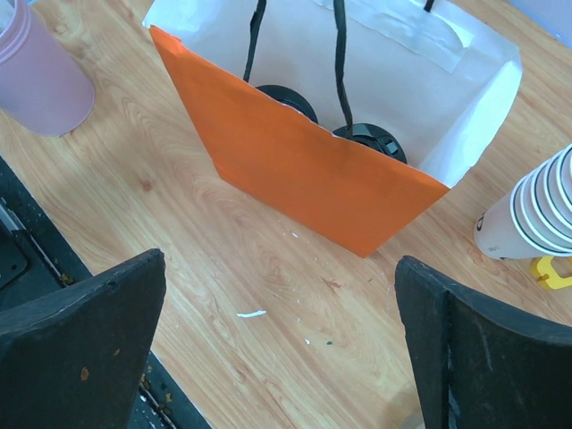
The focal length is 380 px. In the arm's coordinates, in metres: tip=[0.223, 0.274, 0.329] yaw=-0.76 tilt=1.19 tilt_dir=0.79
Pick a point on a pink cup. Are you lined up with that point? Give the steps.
Pink cup: pixel (23, 71)
Spot straight below the gripper: (281, 310)
Offset right in the image ≈ -0.275 m
Offset up in the image ≈ 0.238 m
Image right, in the arm's axes = (cos(yaw), sin(yaw)) = (cos(-0.76), sin(-0.76)) = (0.725, -0.689)
Image up, in the arm's axes = (-sin(yaw), cos(yaw)) = (0.689, 0.725)
Move = offset right * image right + offset up * image up = -0.275 * (0.725, -0.689) + 0.238 * (0.689, 0.725) = (-0.035, 0.362) m
New position = tip + move = (0.223, 0.274) + (-0.035, 0.362) = (0.188, 0.636) m
Length of the move = sqrt((-0.035)^2 + 0.362^2) = 0.364 m
Lined up (within 0.02 m)? 0.364 >= 0.02, so no
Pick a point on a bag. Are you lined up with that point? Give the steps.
Bag: pixel (433, 69)
Spot straight below the gripper: (281, 310)
Offset right in the image ≈ 0.116 m
Offset up in the image ≈ 0.167 m
Image right, in the arm's axes = (cos(yaw), sin(yaw)) = (cos(-0.76), sin(-0.76)) = (0.725, -0.689)
Image up, in the arm's axes = (-sin(yaw), cos(yaw)) = (0.689, 0.725)
Move = offset right * image right + offset up * image up = 0.116 * (0.725, -0.689) + 0.167 * (0.689, 0.725) = (0.199, 0.041) m
New position = tip + move = (0.223, 0.274) + (0.199, 0.041) = (0.422, 0.315) m
Length of the move = sqrt(0.199^2 + 0.041^2) = 0.203 m
Lined up (within 0.02 m)? 0.203 >= 0.02, so no
